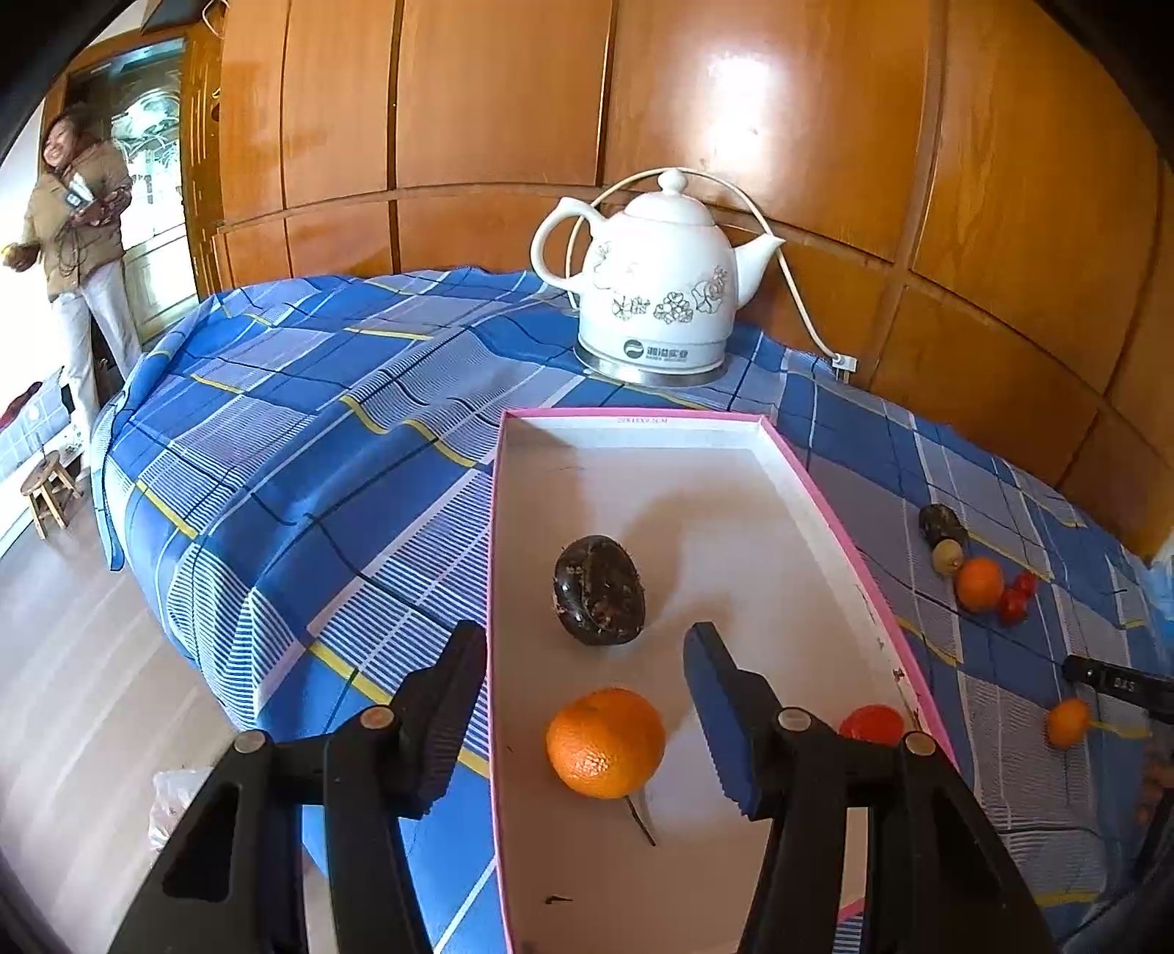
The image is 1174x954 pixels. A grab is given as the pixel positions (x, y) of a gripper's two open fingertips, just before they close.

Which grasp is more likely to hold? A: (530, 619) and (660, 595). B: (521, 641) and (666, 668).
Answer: A

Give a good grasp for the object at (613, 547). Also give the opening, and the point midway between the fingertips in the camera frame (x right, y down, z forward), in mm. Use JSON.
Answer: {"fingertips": [[533, 596], [668, 616]], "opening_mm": 62, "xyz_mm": [8, 43, 202]}

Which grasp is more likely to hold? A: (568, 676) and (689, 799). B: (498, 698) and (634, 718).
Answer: A

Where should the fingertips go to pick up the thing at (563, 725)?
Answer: [[525, 725], [681, 777]]

